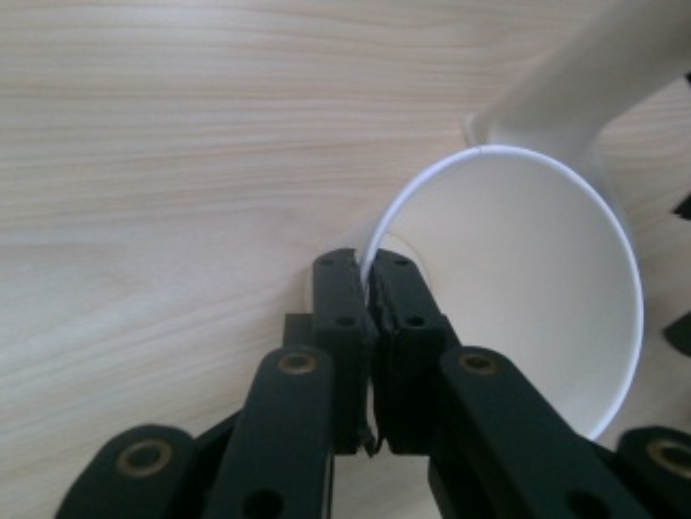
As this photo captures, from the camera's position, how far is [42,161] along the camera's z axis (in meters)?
0.17

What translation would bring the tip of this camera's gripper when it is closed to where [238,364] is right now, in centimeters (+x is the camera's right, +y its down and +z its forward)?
(-4.3, 3.3, 6.4)

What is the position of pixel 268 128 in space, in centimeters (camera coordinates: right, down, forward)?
(-3.6, -6.1, 21.6)

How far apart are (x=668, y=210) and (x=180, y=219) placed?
1.117 feet

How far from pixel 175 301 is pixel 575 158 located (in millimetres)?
253

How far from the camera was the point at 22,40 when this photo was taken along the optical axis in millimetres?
178

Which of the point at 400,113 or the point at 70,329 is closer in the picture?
the point at 70,329

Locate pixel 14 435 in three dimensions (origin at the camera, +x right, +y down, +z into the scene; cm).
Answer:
(-10.4, 5.5, 13.9)

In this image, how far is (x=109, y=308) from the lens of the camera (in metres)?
0.16

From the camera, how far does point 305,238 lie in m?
0.21

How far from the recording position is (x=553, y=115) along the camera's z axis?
27.5 centimetres

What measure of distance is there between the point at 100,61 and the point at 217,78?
1.93 inches

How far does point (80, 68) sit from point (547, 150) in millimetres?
252

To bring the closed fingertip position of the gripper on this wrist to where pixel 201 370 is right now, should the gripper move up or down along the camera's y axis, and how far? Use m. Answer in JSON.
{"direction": "down", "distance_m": 0.034}

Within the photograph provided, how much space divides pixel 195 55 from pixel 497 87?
18.9 centimetres

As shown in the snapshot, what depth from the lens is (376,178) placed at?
0.23 m

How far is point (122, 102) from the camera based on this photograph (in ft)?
0.62

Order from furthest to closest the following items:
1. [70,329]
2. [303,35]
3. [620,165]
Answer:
[620,165] → [303,35] → [70,329]

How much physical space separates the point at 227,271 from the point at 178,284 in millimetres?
20

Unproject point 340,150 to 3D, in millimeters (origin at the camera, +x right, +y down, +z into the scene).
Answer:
(-3, -53, 230)

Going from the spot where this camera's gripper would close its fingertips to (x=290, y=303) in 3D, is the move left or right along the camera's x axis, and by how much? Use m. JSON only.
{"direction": "left", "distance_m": 0.025}

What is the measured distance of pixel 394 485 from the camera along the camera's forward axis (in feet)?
0.62

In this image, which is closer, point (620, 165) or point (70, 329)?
point (70, 329)

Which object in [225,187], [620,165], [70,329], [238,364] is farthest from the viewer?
[620,165]

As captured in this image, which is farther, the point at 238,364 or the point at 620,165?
the point at 620,165

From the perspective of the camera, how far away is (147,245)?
176mm

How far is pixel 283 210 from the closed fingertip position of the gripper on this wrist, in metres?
0.10
